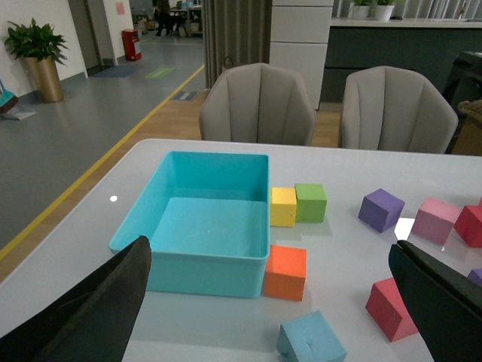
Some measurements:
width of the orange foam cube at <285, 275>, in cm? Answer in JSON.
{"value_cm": 5.8}
